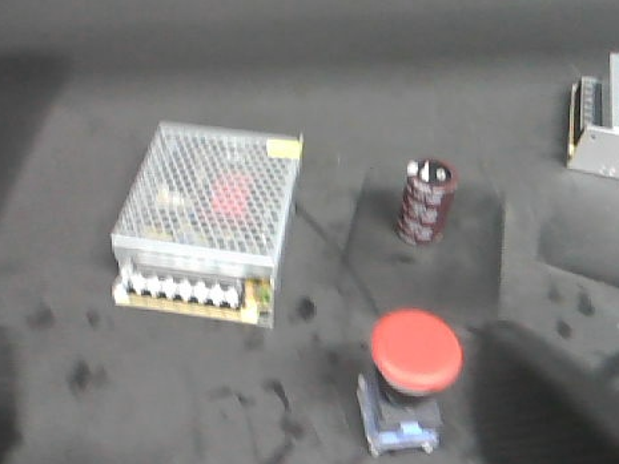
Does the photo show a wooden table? no
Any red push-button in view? yes
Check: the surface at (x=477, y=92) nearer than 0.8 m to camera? yes
